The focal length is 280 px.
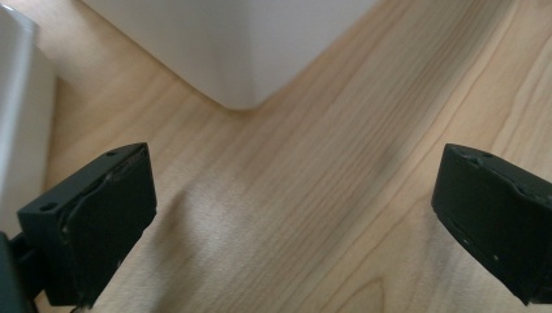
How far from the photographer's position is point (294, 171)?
11.4 cm

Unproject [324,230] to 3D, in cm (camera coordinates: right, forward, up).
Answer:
(1.8, 10.4, -2.7)

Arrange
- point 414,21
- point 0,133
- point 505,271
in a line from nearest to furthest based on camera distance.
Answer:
point 505,271 → point 0,133 → point 414,21

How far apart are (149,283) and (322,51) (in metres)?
0.123

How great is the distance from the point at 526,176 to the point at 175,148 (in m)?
0.113

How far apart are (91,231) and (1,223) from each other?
44 mm

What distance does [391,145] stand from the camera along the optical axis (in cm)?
11.9

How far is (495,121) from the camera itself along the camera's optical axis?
12.4 centimetres

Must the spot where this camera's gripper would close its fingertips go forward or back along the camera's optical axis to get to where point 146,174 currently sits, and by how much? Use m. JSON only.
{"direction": "back", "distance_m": 0.026}

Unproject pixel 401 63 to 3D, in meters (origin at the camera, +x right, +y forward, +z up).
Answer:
(0.062, 0.138, 0.046)

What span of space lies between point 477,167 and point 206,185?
88 millimetres

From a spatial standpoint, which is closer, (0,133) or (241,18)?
(241,18)

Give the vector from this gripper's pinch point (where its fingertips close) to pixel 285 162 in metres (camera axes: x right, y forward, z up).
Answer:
(-0.001, 0.008, -0.007)

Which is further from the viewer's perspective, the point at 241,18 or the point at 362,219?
the point at 362,219

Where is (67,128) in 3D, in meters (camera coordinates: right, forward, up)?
(-0.090, 0.121, 0.012)

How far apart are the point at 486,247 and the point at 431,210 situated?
0.039 m

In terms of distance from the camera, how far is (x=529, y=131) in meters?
0.123

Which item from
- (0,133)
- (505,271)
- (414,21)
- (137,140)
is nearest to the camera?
(505,271)

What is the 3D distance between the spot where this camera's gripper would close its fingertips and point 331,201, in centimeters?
2.7

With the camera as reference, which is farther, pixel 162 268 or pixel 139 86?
pixel 139 86

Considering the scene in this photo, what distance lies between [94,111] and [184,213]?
65mm

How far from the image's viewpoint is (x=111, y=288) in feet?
0.313

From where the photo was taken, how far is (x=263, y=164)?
0.115 metres

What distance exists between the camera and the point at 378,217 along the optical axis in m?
0.107

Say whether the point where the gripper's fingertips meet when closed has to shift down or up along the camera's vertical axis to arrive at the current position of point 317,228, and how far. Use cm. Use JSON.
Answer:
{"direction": "down", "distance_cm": 3.1}

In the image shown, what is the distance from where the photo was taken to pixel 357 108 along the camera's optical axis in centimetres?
12.7

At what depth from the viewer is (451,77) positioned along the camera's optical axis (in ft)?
0.442
